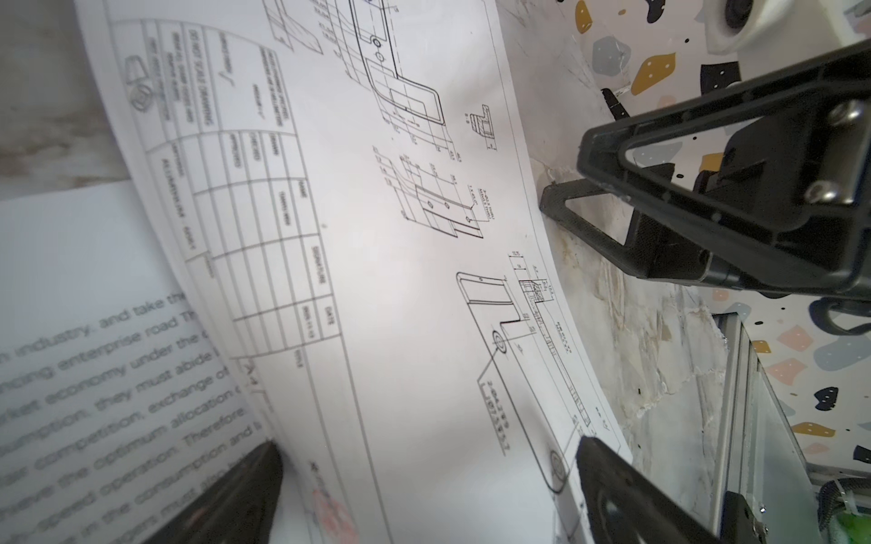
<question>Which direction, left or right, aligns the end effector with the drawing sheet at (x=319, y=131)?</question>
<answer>left</answer>
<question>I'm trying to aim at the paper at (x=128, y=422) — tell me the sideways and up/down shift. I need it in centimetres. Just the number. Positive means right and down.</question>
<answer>(-8.0, -2.1)</answer>
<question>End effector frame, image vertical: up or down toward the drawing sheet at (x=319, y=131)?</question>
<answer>up</answer>
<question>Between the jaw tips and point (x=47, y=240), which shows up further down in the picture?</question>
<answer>the jaw tips</answer>
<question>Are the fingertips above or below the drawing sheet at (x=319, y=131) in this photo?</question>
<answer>below</answer>
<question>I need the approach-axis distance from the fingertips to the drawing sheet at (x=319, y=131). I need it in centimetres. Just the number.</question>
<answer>5.7</answer>
